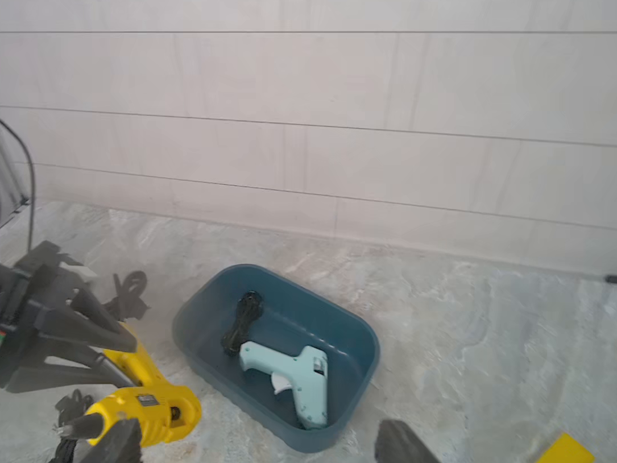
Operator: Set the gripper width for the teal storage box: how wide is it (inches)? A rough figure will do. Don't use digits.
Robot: Seven inches.
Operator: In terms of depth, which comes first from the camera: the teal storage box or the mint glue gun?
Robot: The mint glue gun.
